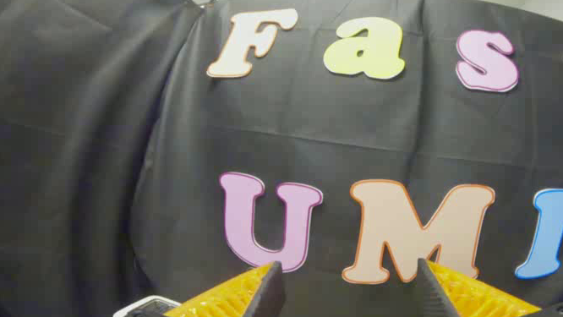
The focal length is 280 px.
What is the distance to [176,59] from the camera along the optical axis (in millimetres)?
941

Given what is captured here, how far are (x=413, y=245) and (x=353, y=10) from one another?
2.698 feet

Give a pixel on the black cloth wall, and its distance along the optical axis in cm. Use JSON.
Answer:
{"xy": [331, 137], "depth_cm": 69.4}

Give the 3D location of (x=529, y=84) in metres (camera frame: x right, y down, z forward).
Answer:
(0.683, -0.254, 0.523)

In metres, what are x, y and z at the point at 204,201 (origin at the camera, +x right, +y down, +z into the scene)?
(-0.235, 0.143, 0.799)

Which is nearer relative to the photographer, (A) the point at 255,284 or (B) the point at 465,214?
(A) the point at 255,284

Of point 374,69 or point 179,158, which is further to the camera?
point 179,158

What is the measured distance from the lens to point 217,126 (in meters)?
0.823

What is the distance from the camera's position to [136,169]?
34.09 inches

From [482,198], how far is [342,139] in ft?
1.286

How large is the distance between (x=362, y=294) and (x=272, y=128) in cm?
55.8

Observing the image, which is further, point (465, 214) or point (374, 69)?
point (374, 69)

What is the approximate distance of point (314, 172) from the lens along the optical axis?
696 mm

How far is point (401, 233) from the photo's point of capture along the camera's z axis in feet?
1.934

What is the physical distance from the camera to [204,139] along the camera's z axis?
2.724 ft

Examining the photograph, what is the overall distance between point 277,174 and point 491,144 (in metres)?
0.566

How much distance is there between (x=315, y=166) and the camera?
2.284 feet

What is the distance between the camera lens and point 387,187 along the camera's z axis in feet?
2.026
